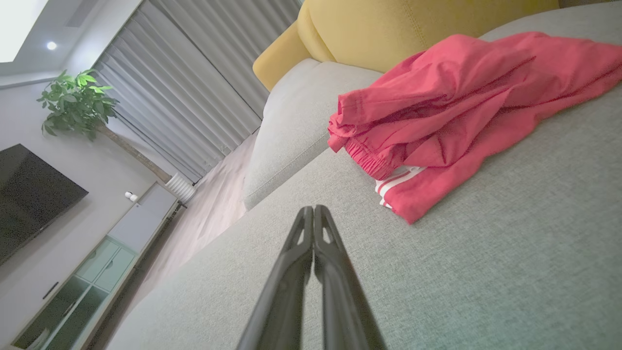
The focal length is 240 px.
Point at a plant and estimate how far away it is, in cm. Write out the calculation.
Location: (75, 102)
Opposite edges: (49, 134), (99, 83)
Span in pixels = √((99 − 49)² + (134 − 83)²) = 71 px
Real span ≈ 83.0 cm
Distance = focal length × real span / span in pixels = 240 × 83.0 / 71 = 280.6 cm
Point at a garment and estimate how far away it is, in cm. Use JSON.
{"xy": [462, 116], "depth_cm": 18.6}
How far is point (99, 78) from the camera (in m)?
3.23
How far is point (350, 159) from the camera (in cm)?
33.4
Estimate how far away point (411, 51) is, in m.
0.52
